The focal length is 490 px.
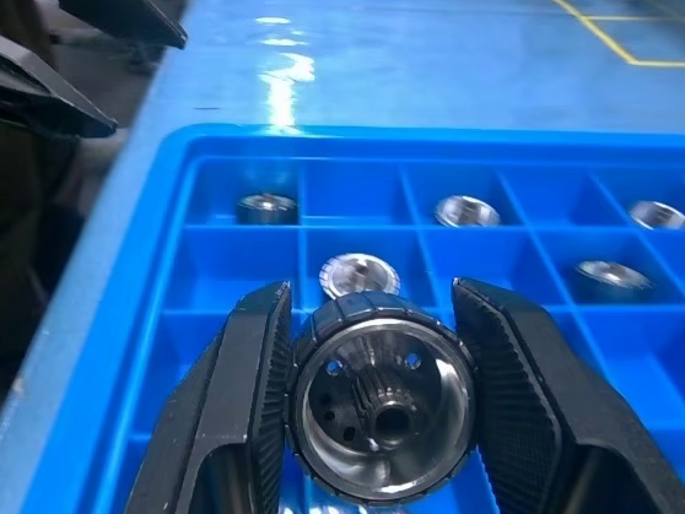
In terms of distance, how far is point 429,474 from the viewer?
83 millimetres

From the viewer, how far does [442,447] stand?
0.084 meters

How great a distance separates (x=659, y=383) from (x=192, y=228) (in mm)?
212

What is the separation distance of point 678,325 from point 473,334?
0.170m

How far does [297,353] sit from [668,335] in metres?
0.197

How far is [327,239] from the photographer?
8.71 inches

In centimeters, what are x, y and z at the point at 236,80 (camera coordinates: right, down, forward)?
(-9.6, -16.0, 42.8)

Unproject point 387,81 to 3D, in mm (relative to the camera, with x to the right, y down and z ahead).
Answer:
(42, -165, 451)

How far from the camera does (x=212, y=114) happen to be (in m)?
0.382

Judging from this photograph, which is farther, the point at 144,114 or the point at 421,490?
the point at 144,114

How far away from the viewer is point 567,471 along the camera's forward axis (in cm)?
6.3

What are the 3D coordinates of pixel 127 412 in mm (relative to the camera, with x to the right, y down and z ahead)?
(-64, 46, 140)

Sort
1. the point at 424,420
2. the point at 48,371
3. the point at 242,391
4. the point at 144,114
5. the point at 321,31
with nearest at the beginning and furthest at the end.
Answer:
1. the point at 242,391
2. the point at 424,420
3. the point at 48,371
4. the point at 144,114
5. the point at 321,31

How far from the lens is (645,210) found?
10.38 inches

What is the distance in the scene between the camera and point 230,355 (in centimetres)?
7.2

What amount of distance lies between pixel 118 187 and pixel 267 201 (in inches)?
4.43

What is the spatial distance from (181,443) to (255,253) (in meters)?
0.165

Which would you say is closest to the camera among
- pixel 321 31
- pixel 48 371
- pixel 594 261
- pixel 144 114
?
pixel 48 371

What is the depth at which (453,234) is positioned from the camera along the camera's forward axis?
8.97 inches

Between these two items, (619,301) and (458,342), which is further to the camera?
(619,301)

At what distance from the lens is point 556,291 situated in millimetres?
210

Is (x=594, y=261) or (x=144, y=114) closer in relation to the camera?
(x=594, y=261)
